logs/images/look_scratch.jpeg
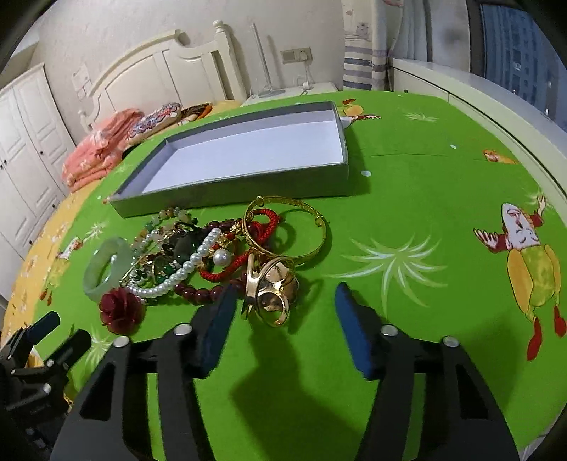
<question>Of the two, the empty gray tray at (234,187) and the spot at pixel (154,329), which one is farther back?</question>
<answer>the empty gray tray at (234,187)</answer>
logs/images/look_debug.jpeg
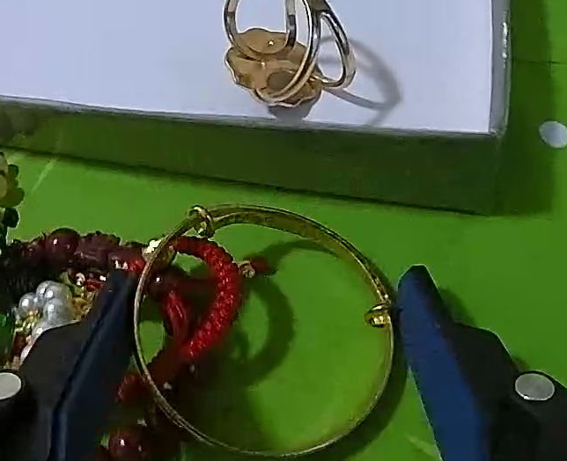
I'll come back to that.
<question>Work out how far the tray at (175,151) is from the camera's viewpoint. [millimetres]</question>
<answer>149 mm</answer>
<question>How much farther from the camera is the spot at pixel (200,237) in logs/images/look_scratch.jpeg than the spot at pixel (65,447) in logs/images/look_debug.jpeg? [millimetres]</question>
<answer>92 mm</answer>
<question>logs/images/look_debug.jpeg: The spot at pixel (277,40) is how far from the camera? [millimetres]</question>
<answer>164 mm</answer>
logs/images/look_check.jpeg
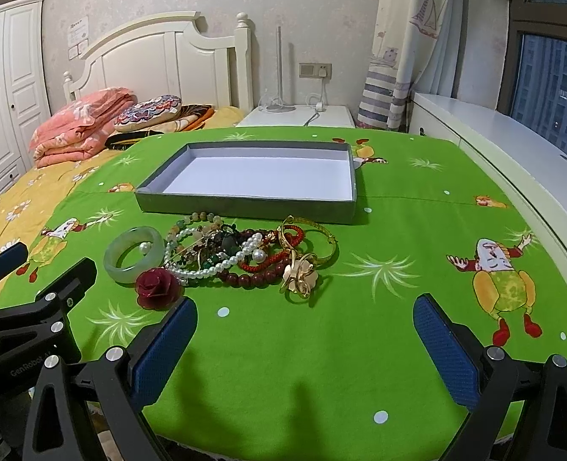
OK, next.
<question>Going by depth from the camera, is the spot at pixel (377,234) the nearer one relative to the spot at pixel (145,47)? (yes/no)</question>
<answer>yes</answer>
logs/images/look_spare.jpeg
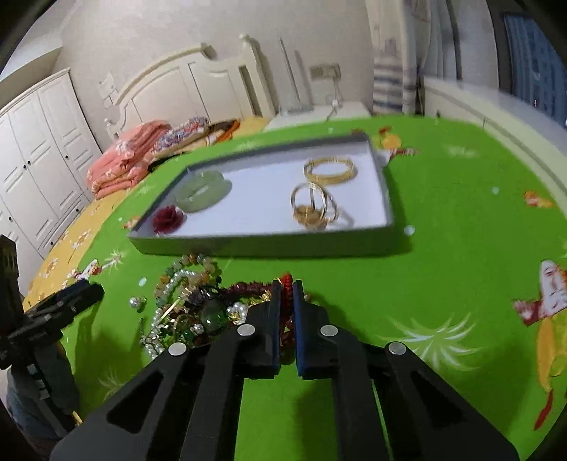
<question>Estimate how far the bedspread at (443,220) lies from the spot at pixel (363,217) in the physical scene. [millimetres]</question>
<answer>77 mm</answer>
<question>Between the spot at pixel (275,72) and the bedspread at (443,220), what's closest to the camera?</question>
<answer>the bedspread at (443,220)</answer>
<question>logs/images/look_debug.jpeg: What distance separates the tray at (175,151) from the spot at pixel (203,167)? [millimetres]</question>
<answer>9 mm</answer>
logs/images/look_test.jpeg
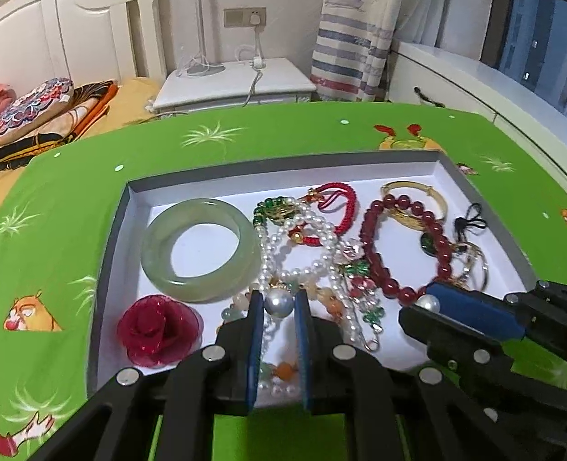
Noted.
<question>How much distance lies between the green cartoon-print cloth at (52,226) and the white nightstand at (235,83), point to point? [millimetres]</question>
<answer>791 mm</answer>
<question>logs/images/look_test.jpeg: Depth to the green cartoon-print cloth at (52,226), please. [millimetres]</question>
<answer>205 mm</answer>
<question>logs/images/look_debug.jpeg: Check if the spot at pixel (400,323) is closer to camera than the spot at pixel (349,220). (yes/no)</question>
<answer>yes</answer>
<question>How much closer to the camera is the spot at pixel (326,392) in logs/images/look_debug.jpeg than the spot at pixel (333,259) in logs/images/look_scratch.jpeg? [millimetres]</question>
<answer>20 mm</answer>
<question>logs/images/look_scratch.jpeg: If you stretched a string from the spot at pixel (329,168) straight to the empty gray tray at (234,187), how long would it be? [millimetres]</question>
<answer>84 mm</answer>
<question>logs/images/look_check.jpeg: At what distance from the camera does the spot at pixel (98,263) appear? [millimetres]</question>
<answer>262 mm</answer>
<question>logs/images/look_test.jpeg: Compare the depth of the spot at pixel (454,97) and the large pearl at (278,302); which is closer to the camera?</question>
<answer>the large pearl at (278,302)</answer>
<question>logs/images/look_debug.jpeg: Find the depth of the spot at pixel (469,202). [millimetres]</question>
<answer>133 mm</answer>
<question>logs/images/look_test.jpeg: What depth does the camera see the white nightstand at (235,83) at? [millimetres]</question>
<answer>829 mm</answer>
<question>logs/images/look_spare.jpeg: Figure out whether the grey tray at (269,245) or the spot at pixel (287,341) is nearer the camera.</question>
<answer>the spot at pixel (287,341)</answer>
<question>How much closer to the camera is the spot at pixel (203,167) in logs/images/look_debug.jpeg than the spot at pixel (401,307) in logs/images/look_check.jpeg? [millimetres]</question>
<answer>50 mm</answer>
